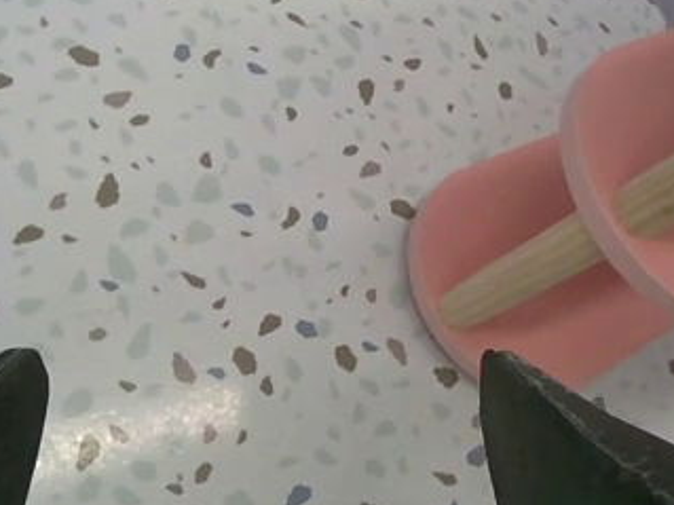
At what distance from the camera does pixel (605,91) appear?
0.460 m
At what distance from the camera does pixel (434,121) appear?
0.666 m
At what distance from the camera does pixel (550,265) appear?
0.473 m
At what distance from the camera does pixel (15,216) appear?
0.489 m
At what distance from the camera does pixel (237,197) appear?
0.562 m
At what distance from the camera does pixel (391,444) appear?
0.542 m
